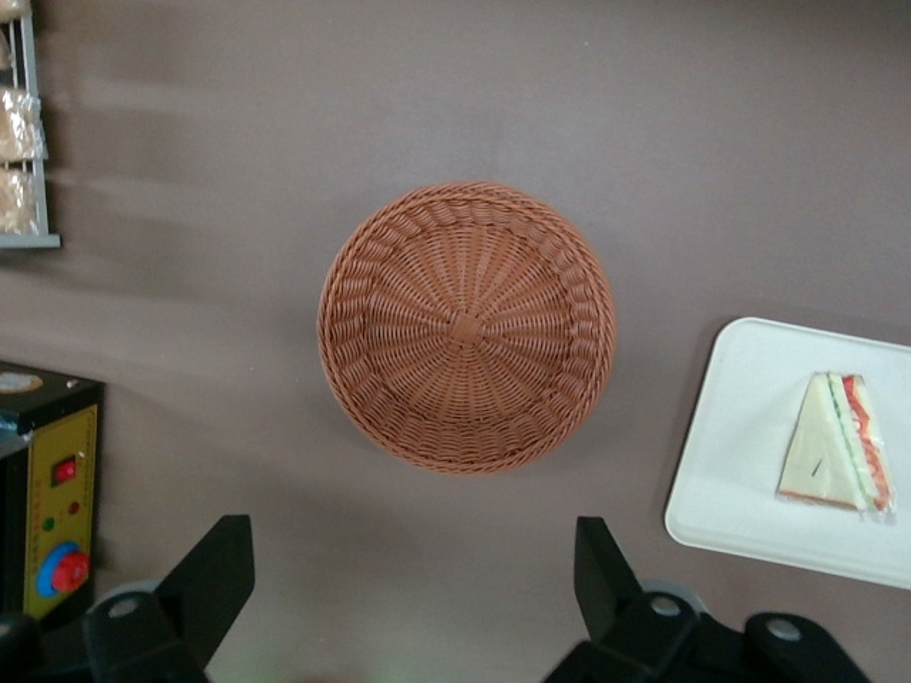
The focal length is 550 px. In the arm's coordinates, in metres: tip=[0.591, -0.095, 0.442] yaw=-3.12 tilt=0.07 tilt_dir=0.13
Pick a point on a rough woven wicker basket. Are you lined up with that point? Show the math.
Rough woven wicker basket: at (466, 306)
Spot straight below the gripper: (473, 329)
Offset right in the picture ≈ -0.007 m
Offset up in the picture ≈ 0.024 m
Picture right, in the arm's axes = (cos(yaw), sin(yaw)) = (cos(-3.12), sin(-3.12)) = (-1.000, -0.022)
Picture up, in the arm's axes = (-sin(yaw), cos(yaw)) = (0.022, -1.000)
Move = offset right * picture right + offset up * picture up = -0.007 * (-1.000, -0.022) + 0.024 * (0.022, -1.000) = (0.008, -0.024) m
Target = tip + move = (0.591, -0.095) + (0.008, -0.024) = (0.599, -0.119) m
Distance to move = sqrt(0.008^2 + (-0.024)^2) = 0.025 m
Lined up (within 0.02 m)? 0.025 >= 0.02, so no
